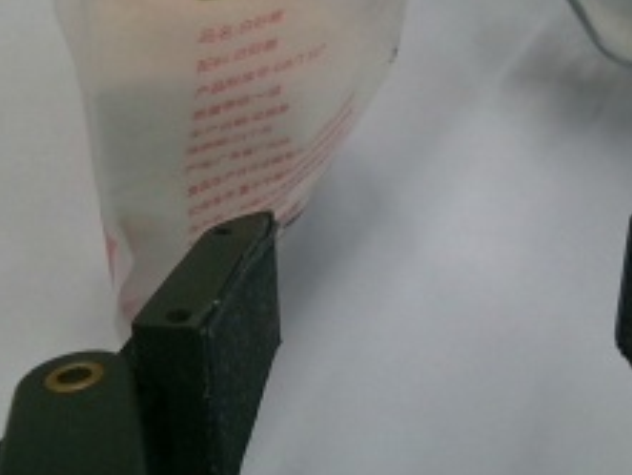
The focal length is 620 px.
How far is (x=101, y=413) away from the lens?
0.219ft

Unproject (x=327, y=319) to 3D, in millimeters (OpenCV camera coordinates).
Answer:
(4, 26, 197)

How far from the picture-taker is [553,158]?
0.827 ft

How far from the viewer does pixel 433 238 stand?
220 millimetres

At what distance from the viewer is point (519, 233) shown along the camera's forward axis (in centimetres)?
22.9

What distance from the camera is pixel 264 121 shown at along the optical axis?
0.12 metres

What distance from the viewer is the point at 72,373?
0.07 meters

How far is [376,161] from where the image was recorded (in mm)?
232

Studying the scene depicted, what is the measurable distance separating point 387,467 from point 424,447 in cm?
1.3

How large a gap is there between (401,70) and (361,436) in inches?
6.03

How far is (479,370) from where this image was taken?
0.20 m

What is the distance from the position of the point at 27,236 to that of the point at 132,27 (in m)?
0.12

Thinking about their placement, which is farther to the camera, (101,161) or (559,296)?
(559,296)

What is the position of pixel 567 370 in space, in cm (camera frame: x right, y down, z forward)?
(8.7, 4.6, 20.4)

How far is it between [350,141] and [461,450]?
0.12 m

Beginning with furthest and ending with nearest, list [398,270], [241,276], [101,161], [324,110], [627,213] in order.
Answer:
1. [627,213]
2. [398,270]
3. [324,110]
4. [101,161]
5. [241,276]

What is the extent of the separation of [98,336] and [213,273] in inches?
4.25

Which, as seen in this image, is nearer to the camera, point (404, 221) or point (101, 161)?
point (101, 161)

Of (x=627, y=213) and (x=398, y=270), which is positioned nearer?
(x=398, y=270)

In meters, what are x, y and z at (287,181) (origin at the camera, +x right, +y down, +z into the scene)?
(-0.006, -0.013, 0.150)

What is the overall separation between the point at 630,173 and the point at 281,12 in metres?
0.21

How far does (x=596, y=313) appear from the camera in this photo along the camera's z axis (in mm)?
218

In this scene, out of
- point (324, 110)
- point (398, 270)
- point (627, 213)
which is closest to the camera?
point (324, 110)
